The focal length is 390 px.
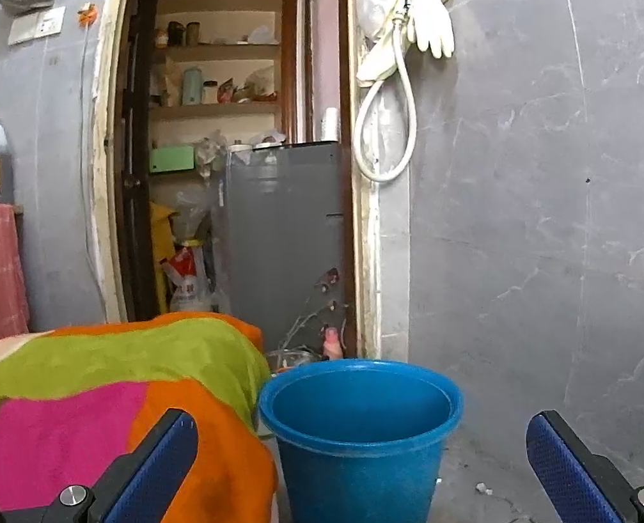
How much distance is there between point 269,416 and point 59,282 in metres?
0.746

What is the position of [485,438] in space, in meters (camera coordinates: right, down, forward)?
(0.383, 0.415, 0.801)

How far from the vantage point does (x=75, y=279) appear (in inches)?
33.56

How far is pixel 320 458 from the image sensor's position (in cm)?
37.9

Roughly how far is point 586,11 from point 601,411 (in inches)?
26.46

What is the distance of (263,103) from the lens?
216.4 cm

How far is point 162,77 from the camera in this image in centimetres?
193.3

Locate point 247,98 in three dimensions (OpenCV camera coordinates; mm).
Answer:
(-448, -959, 2140)

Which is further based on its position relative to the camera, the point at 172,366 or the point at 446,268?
the point at 446,268

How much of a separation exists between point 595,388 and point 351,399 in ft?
1.364

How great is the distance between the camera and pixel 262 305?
54.51 inches

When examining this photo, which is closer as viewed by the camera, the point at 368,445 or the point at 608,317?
the point at 368,445

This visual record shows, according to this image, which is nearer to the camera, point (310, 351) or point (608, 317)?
point (608, 317)

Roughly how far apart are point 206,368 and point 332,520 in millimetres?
247

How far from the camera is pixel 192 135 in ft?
6.843

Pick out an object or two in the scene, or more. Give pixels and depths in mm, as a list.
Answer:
- blue bucket (361,467): 368 mm

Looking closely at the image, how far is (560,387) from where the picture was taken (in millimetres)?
586

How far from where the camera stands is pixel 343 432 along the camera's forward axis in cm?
60.4
